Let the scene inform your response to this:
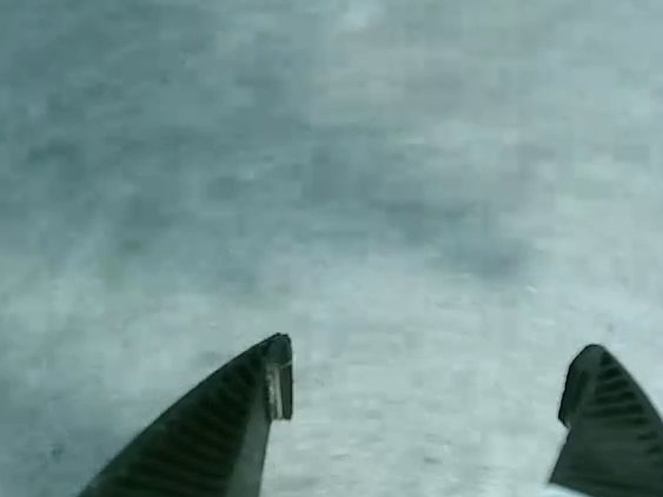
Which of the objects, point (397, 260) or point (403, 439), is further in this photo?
point (403, 439)

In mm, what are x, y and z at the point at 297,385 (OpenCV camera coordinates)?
(-9, 38, 146)

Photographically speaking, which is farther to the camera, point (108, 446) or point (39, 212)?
point (108, 446)

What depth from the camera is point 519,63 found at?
0.370ft

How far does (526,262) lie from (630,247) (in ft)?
0.084

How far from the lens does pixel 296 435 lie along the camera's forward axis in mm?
153

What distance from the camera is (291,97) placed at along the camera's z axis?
115 millimetres

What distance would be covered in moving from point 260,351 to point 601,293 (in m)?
0.088

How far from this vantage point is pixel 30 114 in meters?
0.117

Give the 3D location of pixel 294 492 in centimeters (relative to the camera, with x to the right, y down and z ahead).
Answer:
(-1.1, 7.3, 16.2)

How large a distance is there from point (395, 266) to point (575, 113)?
5.4 cm

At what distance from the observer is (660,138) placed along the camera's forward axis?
0.392ft

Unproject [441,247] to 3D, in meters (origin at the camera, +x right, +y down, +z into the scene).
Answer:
(0.027, 0.000, 0.131)

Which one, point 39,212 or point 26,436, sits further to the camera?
point 26,436

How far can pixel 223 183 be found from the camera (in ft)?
0.404

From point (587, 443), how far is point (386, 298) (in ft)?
0.199

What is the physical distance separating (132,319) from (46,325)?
2.2cm

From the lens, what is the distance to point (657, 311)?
13.8 centimetres

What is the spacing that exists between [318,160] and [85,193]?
54 millimetres

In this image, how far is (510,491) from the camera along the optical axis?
163 millimetres

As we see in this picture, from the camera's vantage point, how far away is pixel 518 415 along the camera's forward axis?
0.496ft
